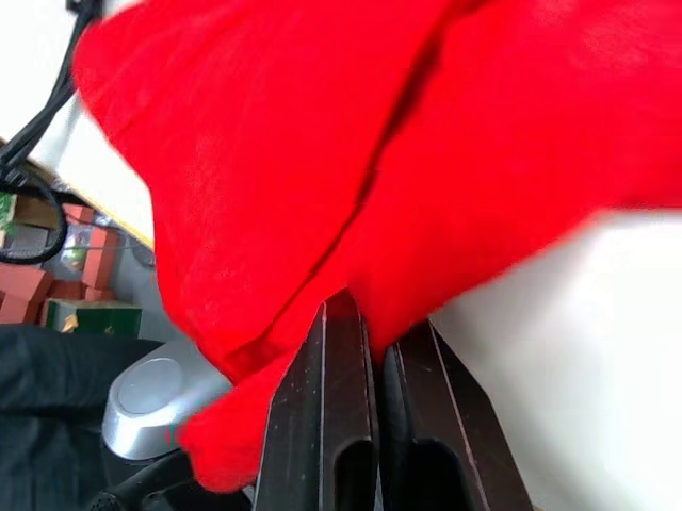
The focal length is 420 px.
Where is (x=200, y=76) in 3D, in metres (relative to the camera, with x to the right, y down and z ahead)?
(-0.047, -0.058, 0.138)

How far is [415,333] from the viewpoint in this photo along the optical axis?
0.071 m

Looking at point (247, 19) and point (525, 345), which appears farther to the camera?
point (247, 19)

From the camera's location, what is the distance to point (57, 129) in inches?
8.40

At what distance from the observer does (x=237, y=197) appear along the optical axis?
0.377 feet

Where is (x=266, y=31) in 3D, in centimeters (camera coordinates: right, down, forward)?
(-2.3, -6.6, 12.6)

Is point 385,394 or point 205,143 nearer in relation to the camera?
point 385,394

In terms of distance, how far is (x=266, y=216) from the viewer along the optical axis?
0.109 m

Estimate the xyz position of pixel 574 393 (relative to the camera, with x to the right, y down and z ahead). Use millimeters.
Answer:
(57, 35, 102)

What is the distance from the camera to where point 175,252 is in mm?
125

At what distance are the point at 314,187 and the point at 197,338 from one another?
0.052 metres

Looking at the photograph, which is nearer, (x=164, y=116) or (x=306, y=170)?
(x=306, y=170)

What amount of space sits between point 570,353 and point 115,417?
0.347 m

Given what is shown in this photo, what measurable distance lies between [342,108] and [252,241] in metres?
0.041

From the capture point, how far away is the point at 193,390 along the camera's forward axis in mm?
354

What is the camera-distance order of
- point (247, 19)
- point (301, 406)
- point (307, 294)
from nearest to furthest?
point (301, 406) → point (307, 294) → point (247, 19)

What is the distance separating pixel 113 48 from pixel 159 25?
0.074 feet

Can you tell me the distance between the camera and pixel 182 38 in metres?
0.146

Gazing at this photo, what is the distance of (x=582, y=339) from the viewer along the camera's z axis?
0.099 metres

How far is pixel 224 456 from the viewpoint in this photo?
0.097 meters

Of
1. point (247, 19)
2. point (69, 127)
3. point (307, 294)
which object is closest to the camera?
point (307, 294)

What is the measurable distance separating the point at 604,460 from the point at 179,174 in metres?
0.140

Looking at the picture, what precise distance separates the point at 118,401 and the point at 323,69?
340 mm
